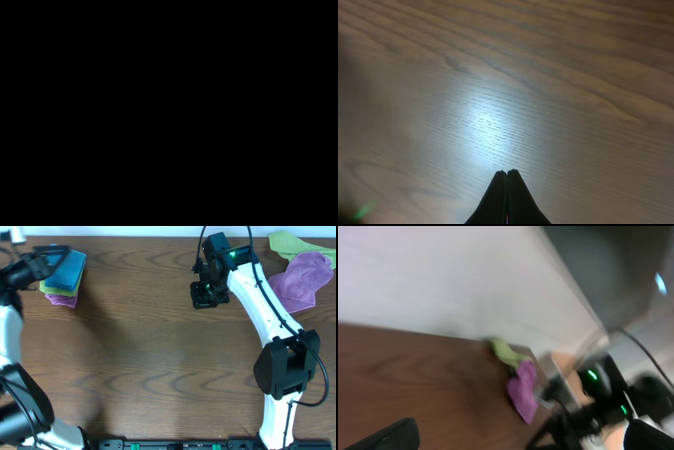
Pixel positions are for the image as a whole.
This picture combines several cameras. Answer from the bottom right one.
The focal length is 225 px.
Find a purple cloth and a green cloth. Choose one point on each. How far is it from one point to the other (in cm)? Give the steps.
Purple cloth: at (524, 391), depth ≈ 81.6 cm
Green cloth: at (503, 351), depth ≈ 85.0 cm
Difference in the image plane ≈ 16.6 cm
Depth difference = 85.0 - 81.6 = 3.4 cm
Total distance = √(difference in the image plane² + depth difference²) = √(16.6² + 3.4²) = 16.9 cm
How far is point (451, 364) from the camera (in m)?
0.620
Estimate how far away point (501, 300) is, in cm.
68.2
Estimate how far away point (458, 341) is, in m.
0.722
